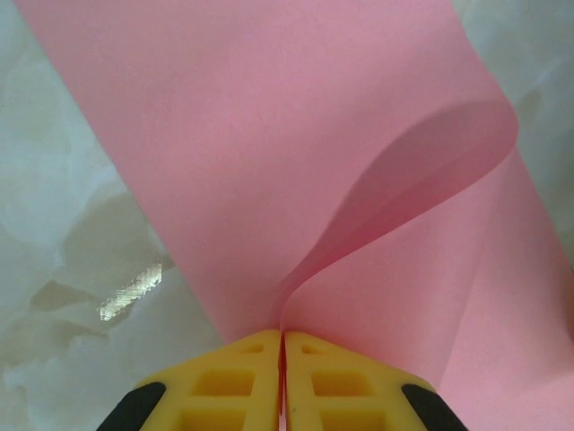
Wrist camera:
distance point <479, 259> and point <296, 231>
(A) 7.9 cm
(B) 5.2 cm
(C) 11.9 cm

B

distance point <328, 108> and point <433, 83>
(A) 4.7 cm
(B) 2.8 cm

B

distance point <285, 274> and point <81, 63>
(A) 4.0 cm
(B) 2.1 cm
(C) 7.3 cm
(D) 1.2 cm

C

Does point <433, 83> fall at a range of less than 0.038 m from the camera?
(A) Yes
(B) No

B

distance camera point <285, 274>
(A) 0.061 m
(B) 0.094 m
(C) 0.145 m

B

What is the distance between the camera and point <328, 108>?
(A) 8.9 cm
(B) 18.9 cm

A

